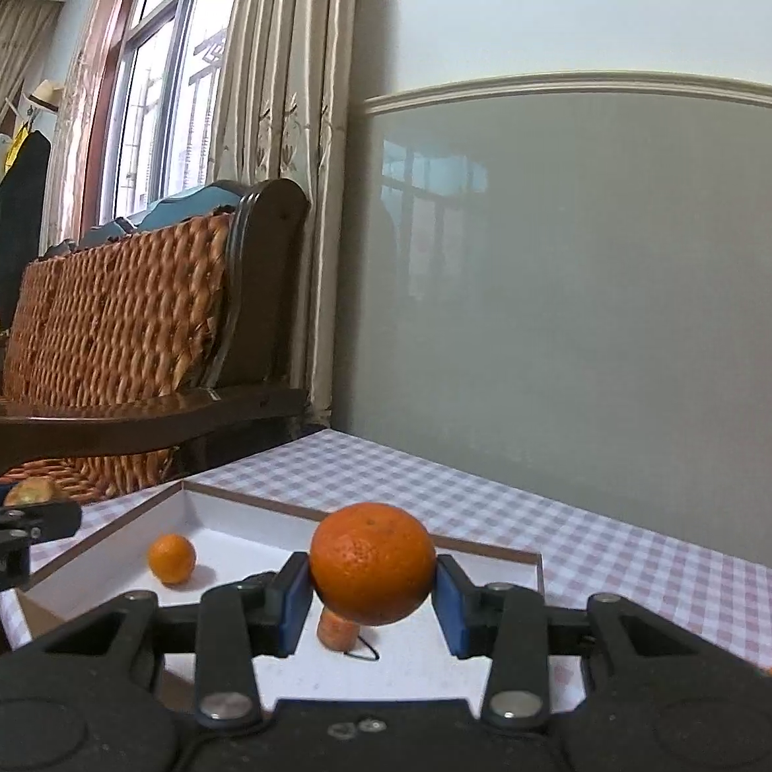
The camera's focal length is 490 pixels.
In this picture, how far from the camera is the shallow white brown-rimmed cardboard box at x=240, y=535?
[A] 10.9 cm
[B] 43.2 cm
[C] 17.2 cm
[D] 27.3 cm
B
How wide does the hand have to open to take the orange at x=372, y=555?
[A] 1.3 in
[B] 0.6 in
A
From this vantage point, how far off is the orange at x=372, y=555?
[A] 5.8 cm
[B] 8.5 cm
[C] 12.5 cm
C
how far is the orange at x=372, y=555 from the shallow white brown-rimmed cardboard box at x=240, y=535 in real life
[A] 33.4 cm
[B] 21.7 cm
A
